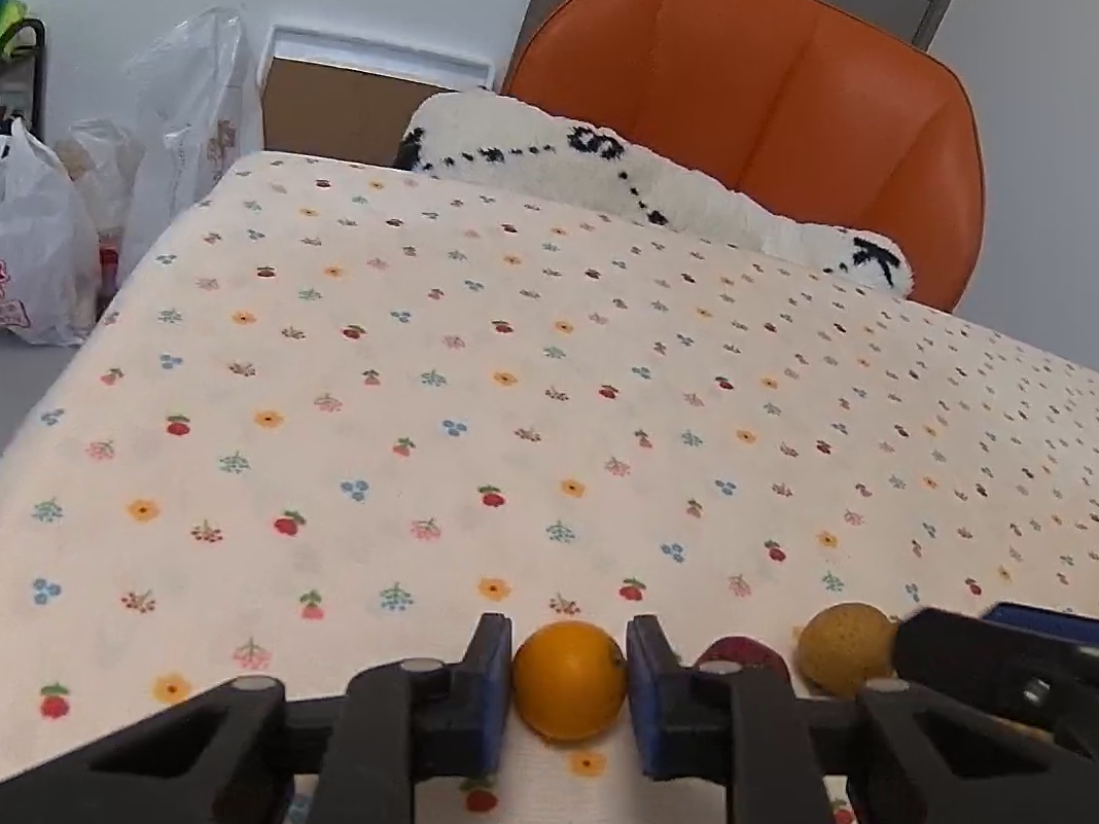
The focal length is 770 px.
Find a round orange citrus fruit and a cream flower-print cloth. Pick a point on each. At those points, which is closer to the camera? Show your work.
Round orange citrus fruit: pixel (568, 667), depth ≈ 14.9 cm
Cream flower-print cloth: pixel (362, 412), depth ≈ 21.7 cm
Comparison: 14.9 < 21.7
Answer: round orange citrus fruit
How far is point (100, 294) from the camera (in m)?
1.218
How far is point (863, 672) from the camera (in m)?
0.182
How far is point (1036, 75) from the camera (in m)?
1.170
